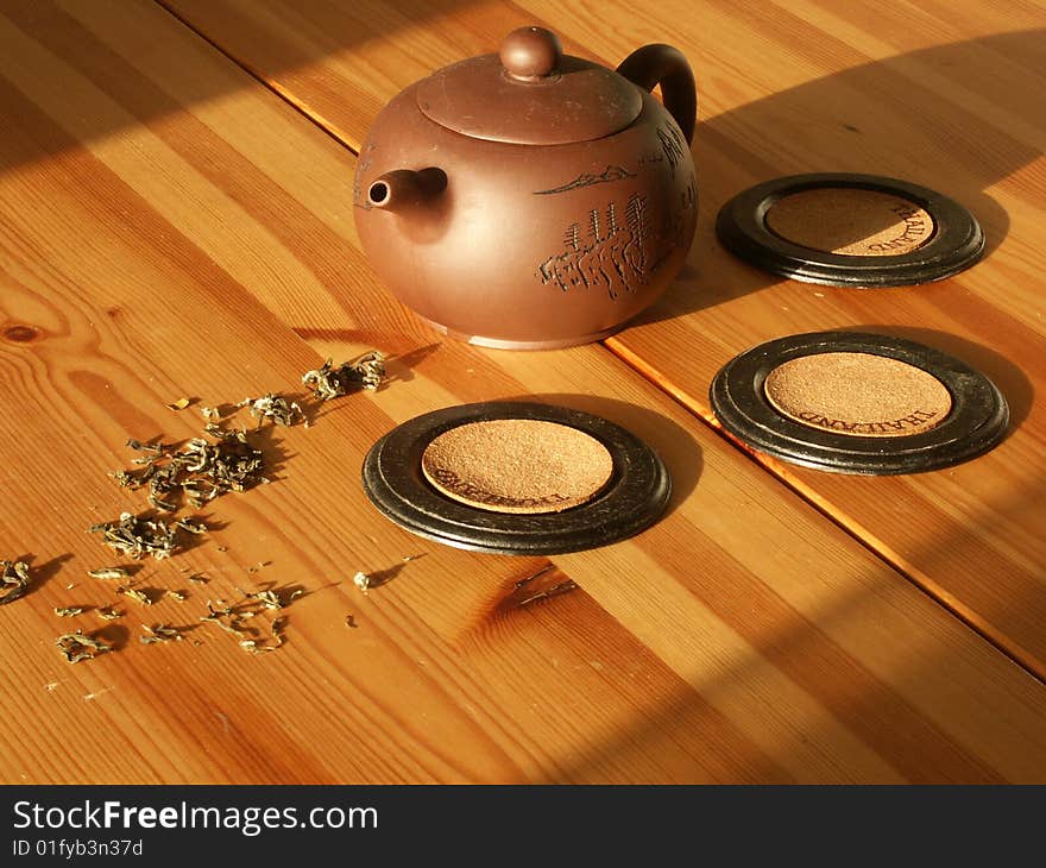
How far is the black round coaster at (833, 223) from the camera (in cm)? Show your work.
Edges: (715, 224), (985, 236)
True span: about 9.3 cm
Span in pixels = sqrt((985 - 715)^2 + (236 - 224)^2) = 270 px
Focal length: about 3940 px
Distance from the camera = focal length * true span / span in pixels = 3940 * 9.3 / 270 = 135.7 cm
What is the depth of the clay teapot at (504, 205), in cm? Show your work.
Edges: (352, 192), (697, 190)
True span: about 11.0 cm
Span in pixels = sqrt((697 - 352)^2 + (192 - 190)^2) = 345 px
Distance from the camera = focal length * true span / span in pixels = 3940 * 11.0 / 345 = 125.6 cm
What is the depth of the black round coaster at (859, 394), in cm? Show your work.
Edges: (709, 401), (1006, 401)
True span: about 9.4 cm
Span in pixels = 1006 - 709 = 297 px
Distance from the camera = focal length * true span / span in pixels = 3940 * 9.4 / 297 = 124.7 cm
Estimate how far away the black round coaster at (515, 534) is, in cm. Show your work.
Edges: (362, 476), (671, 478)
True span: about 9.5 cm
Span in pixels = sqrt((671 - 362)^2 + (478 - 476)^2) = 309 px
Distance from the camera = focal length * true span / span in pixels = 3940 * 9.5 / 309 = 121.1 cm
